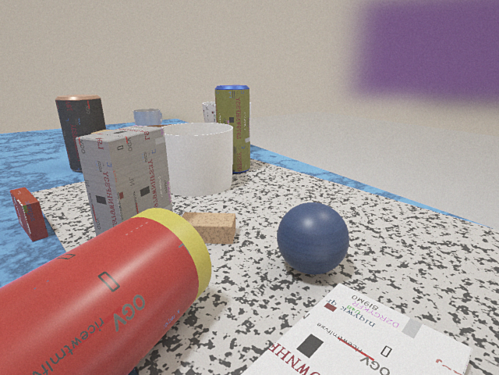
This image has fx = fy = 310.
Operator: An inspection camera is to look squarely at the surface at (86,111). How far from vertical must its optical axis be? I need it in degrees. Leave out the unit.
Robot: 90
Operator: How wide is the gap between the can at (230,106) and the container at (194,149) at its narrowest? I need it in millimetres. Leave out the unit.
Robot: 6
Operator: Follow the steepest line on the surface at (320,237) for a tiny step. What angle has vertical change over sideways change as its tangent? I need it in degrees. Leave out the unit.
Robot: 60
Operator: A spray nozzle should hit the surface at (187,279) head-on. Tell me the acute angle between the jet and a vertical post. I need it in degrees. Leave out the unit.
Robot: 79
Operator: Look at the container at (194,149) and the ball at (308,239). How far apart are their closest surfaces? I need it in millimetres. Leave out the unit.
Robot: 162
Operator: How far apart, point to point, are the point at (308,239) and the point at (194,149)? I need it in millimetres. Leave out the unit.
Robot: 211
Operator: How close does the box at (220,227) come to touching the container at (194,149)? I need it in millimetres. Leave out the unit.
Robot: 86
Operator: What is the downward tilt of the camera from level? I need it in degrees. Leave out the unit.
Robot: 21
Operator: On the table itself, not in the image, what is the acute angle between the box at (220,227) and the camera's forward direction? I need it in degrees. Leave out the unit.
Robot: 85
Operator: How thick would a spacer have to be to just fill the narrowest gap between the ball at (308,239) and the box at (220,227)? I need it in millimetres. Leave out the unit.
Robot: 49
